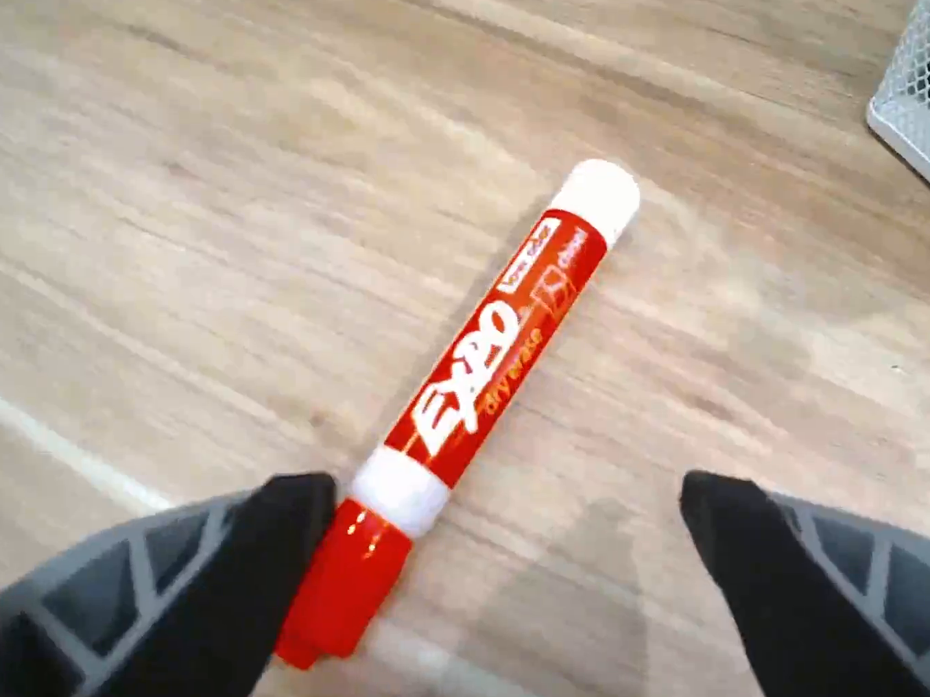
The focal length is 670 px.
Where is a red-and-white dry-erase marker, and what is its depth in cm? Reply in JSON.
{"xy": [400, 492], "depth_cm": 12.0}
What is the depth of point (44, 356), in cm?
14.1
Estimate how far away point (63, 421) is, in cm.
13.4
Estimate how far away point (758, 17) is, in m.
0.212
